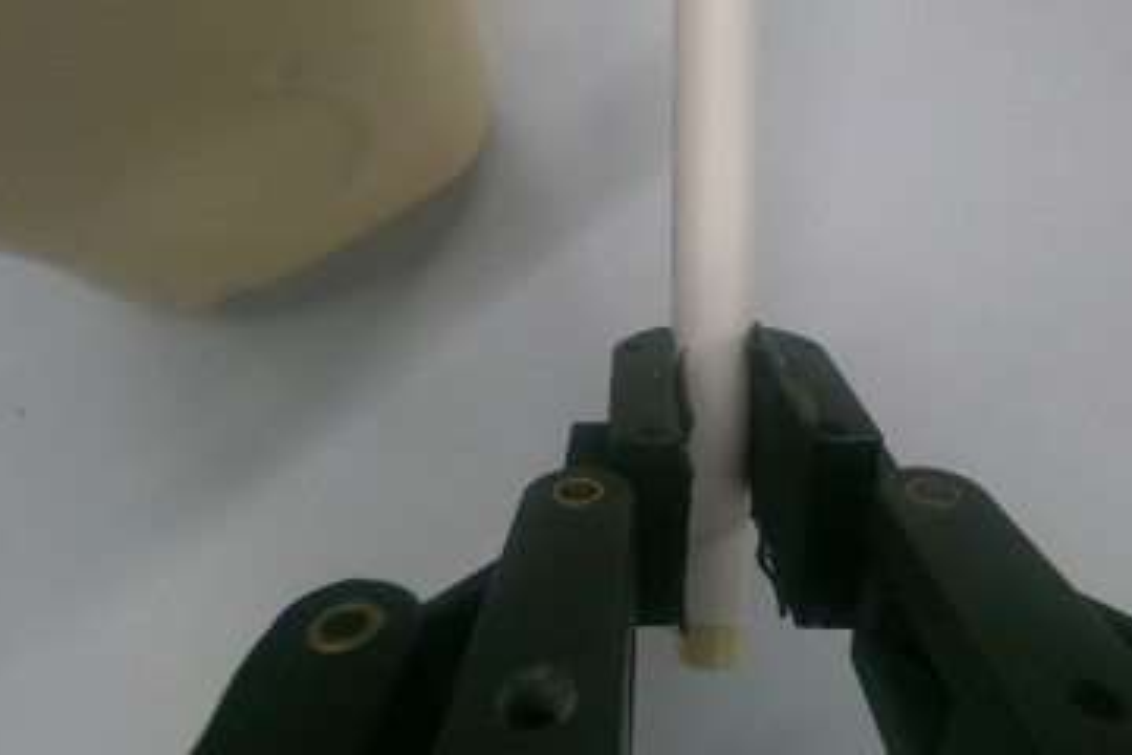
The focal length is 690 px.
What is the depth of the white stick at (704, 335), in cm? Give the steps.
Physical span ≈ 1.0 cm
Opposite edges: (674, 335), (743, 335)
Span in the image = 743 − 674 = 69 px
Depth = focal length × physical span ÷ span in the image = 690 × 1.0 ÷ 69 = 10.0 cm
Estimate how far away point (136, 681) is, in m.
0.127
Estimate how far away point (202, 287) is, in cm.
12.0
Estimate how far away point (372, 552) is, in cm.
13.3
